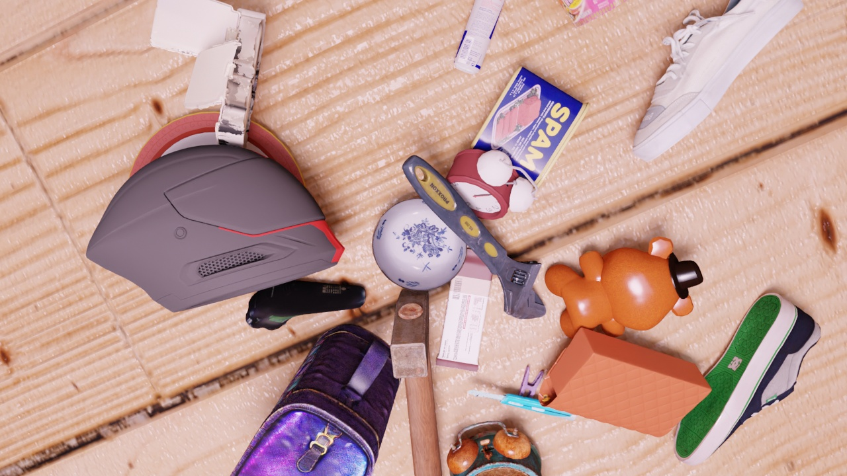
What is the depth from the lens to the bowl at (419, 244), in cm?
74.6
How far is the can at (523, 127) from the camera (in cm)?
71.2
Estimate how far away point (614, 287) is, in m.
0.673
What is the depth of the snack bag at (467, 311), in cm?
77.4
